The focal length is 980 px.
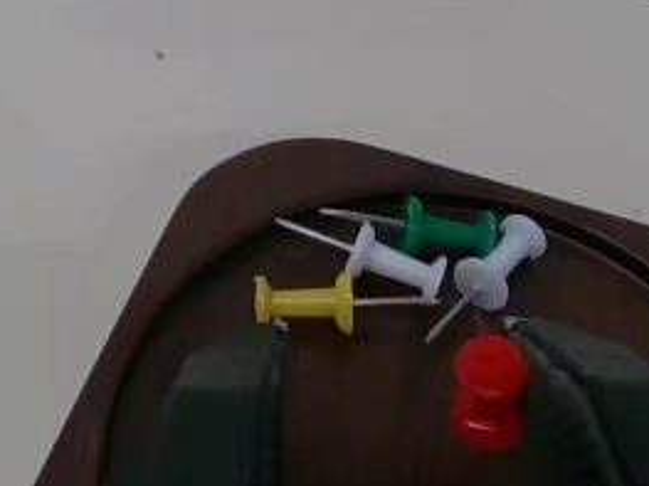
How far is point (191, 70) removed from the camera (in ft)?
0.59

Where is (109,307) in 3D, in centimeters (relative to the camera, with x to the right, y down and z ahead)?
(-3.3, 1.0, 15.0)

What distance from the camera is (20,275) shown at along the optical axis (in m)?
0.15

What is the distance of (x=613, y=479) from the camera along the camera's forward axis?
0.228 feet

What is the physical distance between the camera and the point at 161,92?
176 mm

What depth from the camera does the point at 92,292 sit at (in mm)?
151

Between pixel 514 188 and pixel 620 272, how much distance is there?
2.1 cm

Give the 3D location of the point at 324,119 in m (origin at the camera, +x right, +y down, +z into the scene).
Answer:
(0.000, -0.022, 0.177)

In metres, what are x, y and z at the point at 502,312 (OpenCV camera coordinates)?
(0.026, 0.010, 0.141)

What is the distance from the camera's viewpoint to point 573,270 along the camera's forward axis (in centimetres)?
14.7

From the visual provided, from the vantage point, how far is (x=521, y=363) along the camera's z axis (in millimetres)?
92

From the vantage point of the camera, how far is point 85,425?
11.7 centimetres

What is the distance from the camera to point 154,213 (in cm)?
16.1

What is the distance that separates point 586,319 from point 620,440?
0.235ft
